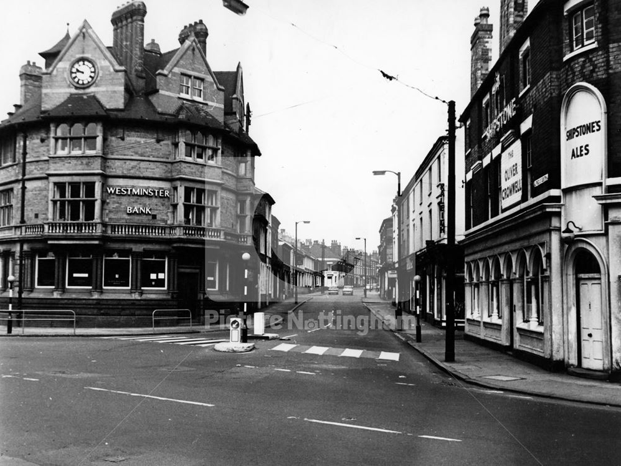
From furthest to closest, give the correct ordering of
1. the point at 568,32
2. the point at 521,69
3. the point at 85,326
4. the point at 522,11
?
1. the point at 85,326
2. the point at 522,11
3. the point at 521,69
4. the point at 568,32

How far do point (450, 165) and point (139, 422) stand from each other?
12164 mm

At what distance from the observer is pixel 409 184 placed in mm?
48536

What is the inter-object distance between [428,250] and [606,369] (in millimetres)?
20723

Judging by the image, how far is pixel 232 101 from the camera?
3806cm

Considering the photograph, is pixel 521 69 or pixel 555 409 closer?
pixel 555 409

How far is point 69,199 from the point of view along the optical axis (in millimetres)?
31259

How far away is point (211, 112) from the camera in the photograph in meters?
34.4

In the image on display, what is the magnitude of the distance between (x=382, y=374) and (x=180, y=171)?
21.0 meters

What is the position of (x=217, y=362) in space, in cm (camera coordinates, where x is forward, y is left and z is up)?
(1667, 268, -373)

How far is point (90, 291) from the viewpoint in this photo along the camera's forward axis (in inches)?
1233

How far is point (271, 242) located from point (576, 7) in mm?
50091

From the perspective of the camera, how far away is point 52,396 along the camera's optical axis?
10.8 m

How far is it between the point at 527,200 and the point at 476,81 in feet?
36.6

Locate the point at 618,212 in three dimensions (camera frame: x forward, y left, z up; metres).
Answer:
(13.97, -7.44, 0.50)

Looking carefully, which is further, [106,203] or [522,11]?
[106,203]

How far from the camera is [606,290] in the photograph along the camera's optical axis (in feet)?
46.0

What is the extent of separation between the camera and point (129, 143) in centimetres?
3190

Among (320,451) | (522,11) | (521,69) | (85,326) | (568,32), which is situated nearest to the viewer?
(320,451)

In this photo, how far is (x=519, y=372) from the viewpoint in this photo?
1553 cm

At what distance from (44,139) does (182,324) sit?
12850mm

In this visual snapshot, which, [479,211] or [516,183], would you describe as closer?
[516,183]

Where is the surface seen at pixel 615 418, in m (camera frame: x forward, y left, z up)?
(9.93, -5.25, -3.20)
